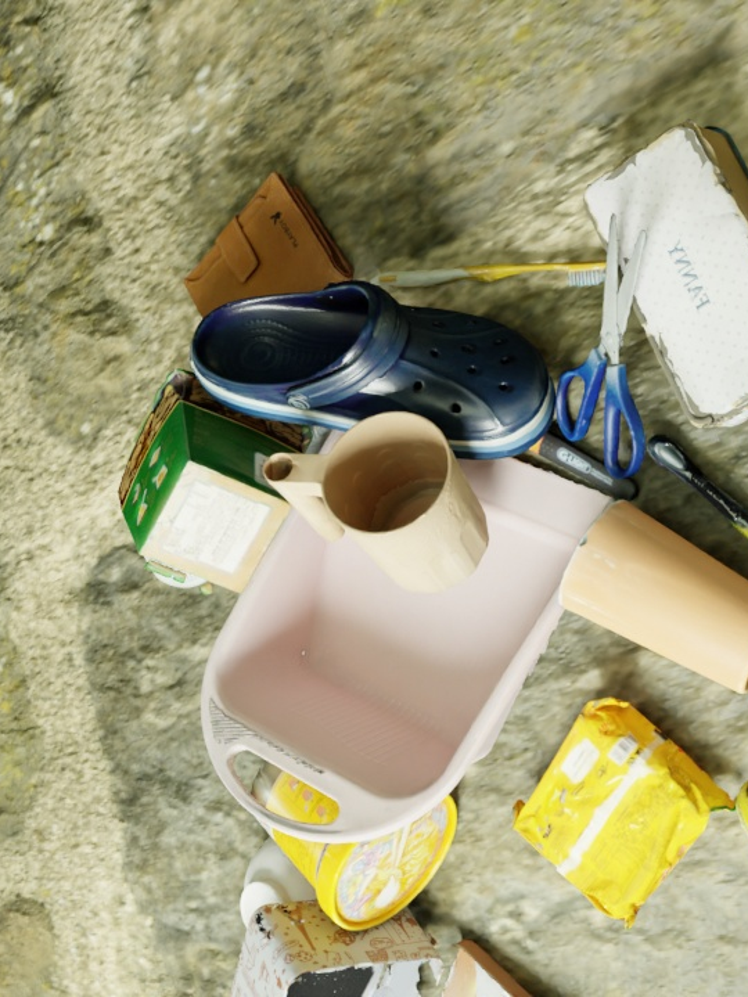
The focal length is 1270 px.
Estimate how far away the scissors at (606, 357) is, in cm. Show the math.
Edge pixels: (616, 214), (612, 477)
Physical size across the line of sight ≈ 16.1 cm
Size in pixels = √((616 - 612)² + (477 - 214)²) = 263 px
Distance = focal length · physical size / size in pixels = 1270 · 16.1 / 263 = 77.7 cm
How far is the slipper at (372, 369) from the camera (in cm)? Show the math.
Edge pixels: (192, 335), (555, 406)
Physical size across the line of sight ≈ 24.3 cm
Size in pixels = √((555 - 192)² + (406 - 335)²) = 370 px
Distance = focal length · physical size / size in pixels = 1270 · 24.3 / 370 = 83.4 cm
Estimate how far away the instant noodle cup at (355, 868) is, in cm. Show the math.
Edge pixels: (256, 799), (454, 799)
Physical size across the line of sight ≈ 14.4 cm
Size in pixels = 454 - 256 = 198 px
Distance = focal length · physical size / size in pixels = 1270 · 14.4 / 198 = 92.4 cm
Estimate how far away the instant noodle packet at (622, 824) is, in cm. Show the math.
Edge pixels: (673, 741), (562, 876)
Physical size across the line of sight ≈ 11.4 cm
Size in pixels = √((673 - 562)² + (876 - 741)²) = 175 px
Distance = focal length · physical size / size in pixels = 1270 · 11.4 / 175 = 82.7 cm
